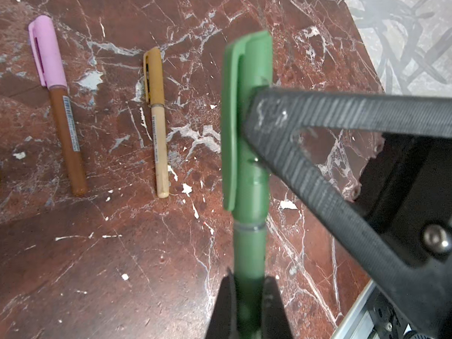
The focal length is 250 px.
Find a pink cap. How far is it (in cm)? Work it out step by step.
Location: (42, 37)
Edge pixels: (38, 17), (53, 85)
Apparent size = √((53 − 38)² + (85 − 17)²) = 70 px
True size ≈ 5.5 cm
Depth = focal length × true size ÷ apparent size = 250 × 5.5 ÷ 70 = 19.6 cm
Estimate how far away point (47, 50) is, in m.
0.201
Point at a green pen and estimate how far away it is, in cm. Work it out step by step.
Location: (248, 54)
Edge pixels: (223, 201), (269, 202)
Apparent size = √((269 − 223)² + (202 − 201)²) = 46 px
True size ≈ 1.5 cm
Depth = focal length × true size ÷ apparent size = 250 × 1.5 ÷ 46 = 8.2 cm
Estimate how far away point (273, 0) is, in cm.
41.8
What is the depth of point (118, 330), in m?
0.188
